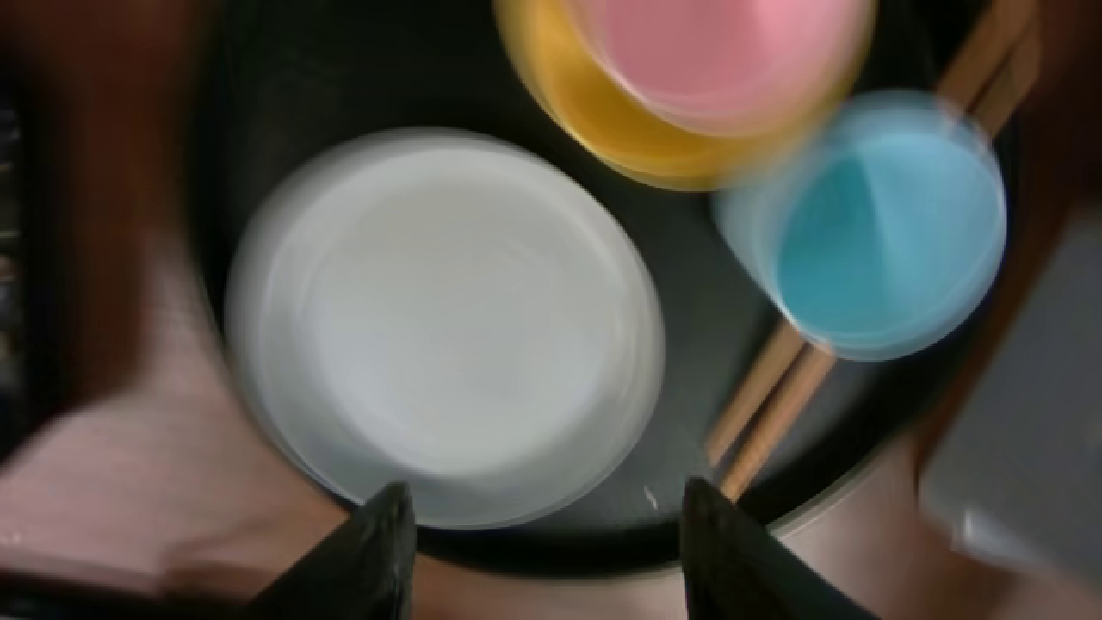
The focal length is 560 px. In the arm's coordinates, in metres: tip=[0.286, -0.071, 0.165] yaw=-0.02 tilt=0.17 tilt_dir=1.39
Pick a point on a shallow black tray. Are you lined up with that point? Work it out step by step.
Shallow black tray: pixel (331, 69)
Going straight down, the gripper lands at: (540, 280)
Offset right in the image ≈ -0.088 m
Offset up in the image ≈ 0.090 m
Image right, in the arm's axes = (cos(yaw), sin(yaw)) = (cos(-0.02), sin(-0.02)) = (1.000, -0.020)
Image up, in the arm's axes = (-sin(yaw), cos(yaw)) = (0.020, 1.000)
Move = offset right × image right + offset up × image up = -0.088 × (1.000, -0.020) + 0.090 × (0.020, 1.000) = (-0.086, 0.092) m
Goal = tip + move = (0.286, -0.071) + (-0.086, 0.092) = (0.200, 0.021) m
Distance to move = √((-0.086)² + 0.092²) = 0.126 m
Lined up (within 0.02 m)? 0.126 ≥ 0.02, so no
